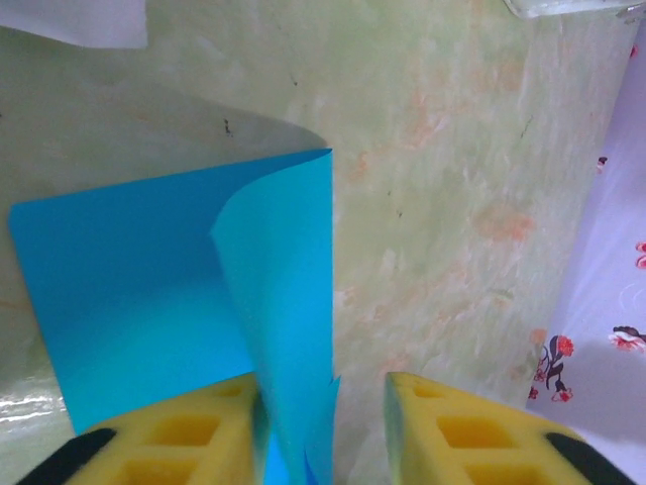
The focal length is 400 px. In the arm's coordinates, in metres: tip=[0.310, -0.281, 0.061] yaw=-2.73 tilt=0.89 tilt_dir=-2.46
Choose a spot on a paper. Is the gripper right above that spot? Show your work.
Paper: at (137, 302)
Where the gripper would land: (218, 310)
Gap right in the picture ≈ -0.023 m
Gap up in the picture ≈ 0.011 m
Picture right, in the arm's axes = (cos(yaw), sin(yaw)) = (cos(-2.73), sin(-2.73)) = (-0.916, -0.400)
Picture up, in the arm's axes = (-sin(yaw), cos(yaw)) = (0.400, -0.916)
Move = gap right × picture right + gap up × picture up = -0.023 × (-0.916, -0.400) + 0.011 × (0.400, -0.916) = (0.025, -0.001) m
Target = tip + move = (0.310, -0.281) + (0.025, -0.001) = (0.335, -0.282) m
Length of the move = √(0.025² + (-0.001)²) = 0.025 m
Lined up (within 0.02 m)? 0.025 ≥ 0.02, so no
